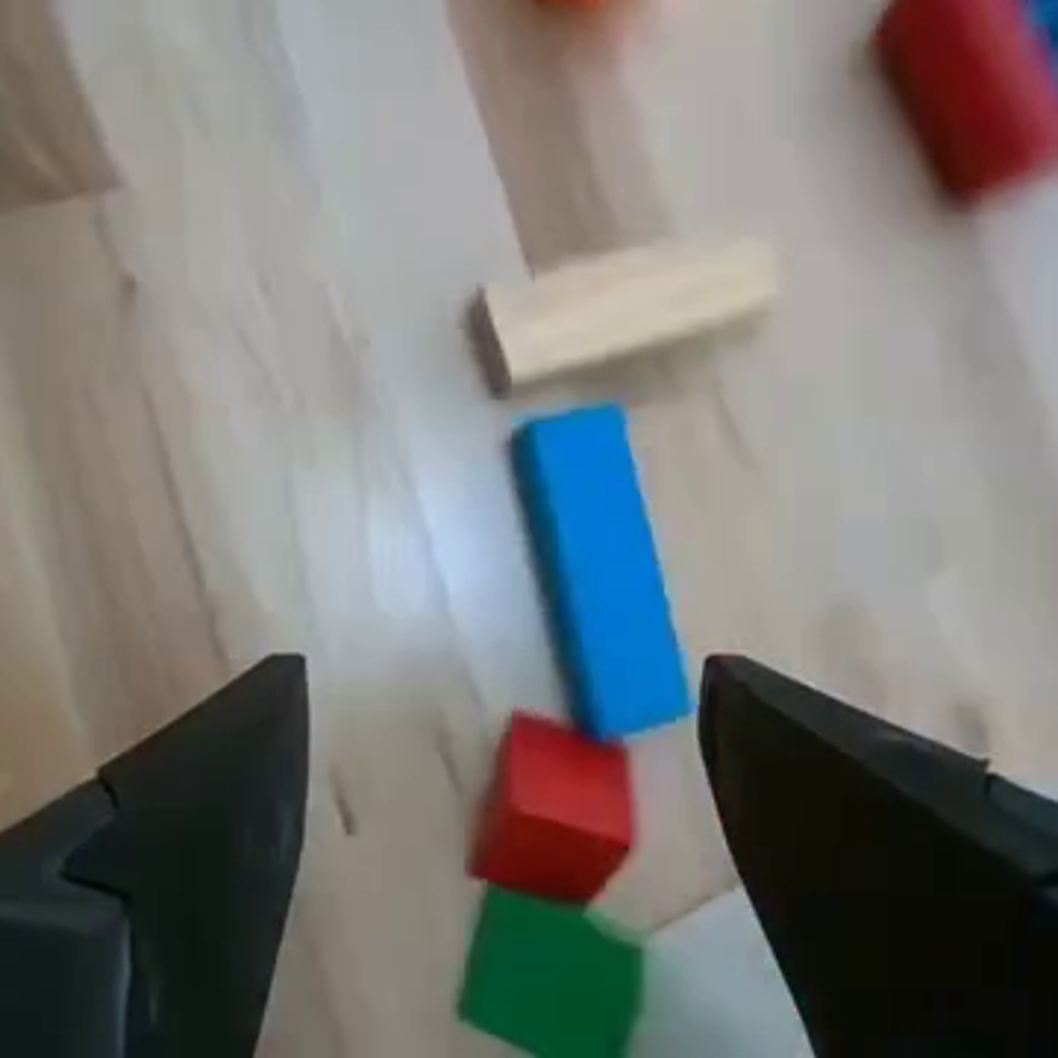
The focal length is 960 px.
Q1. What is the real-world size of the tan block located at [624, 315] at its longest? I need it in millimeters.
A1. about 78 millimeters

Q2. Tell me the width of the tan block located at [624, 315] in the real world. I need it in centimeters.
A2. about 2.7 centimeters

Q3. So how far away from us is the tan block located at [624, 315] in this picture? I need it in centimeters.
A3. about 22.6 centimeters

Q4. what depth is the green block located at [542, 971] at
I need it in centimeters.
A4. about 20.6 centimeters

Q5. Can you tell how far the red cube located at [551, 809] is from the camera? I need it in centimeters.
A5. about 20.6 centimeters

